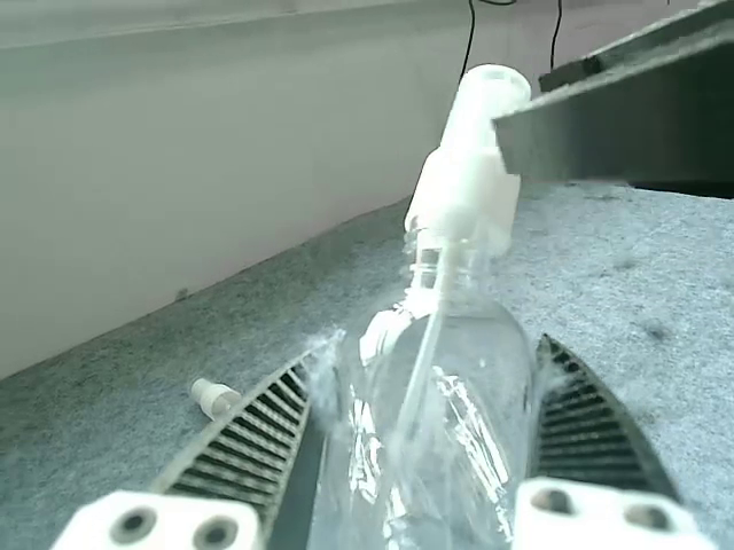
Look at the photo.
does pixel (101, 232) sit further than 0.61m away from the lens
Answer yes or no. No.
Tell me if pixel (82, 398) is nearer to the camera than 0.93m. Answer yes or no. Yes.
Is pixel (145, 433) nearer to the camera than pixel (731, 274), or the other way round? Pixel (145, 433).
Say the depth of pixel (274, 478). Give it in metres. 0.095m.
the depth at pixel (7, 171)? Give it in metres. 0.390m.
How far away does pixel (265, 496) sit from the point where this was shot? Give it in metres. 0.090m.
